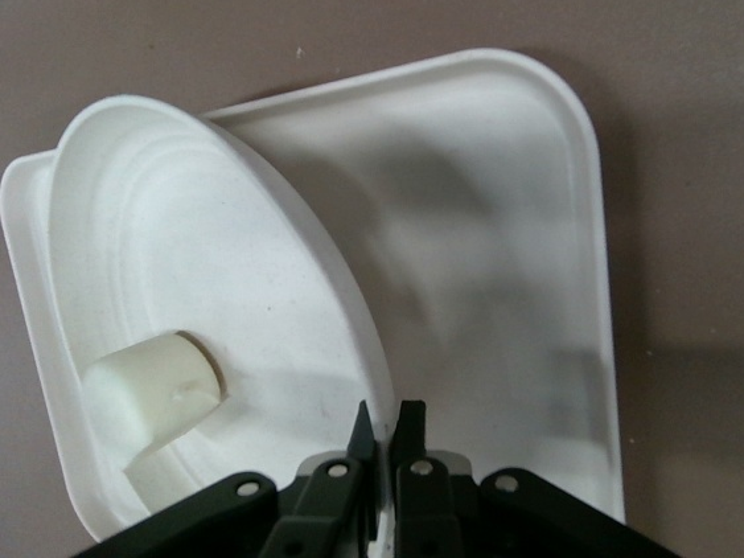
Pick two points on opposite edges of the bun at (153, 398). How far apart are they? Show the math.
Physical size ~ 3.9 cm
Edges: (118, 350), (181, 435)
Size in the image = sqrt((181 - 118)**2 + (435 - 350)**2) = 106 px
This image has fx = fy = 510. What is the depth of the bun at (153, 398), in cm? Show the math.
Depth = focal length * physical size / size in the image = 510 * 3.9 / 106 = 18.8 cm
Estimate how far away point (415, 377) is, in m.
0.19
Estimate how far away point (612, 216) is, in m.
0.15
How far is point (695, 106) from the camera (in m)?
0.14
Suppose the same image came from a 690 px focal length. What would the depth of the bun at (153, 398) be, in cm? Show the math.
Depth = focal length * physical size / size in the image = 690 * 3.9 / 106 = 25.4 cm
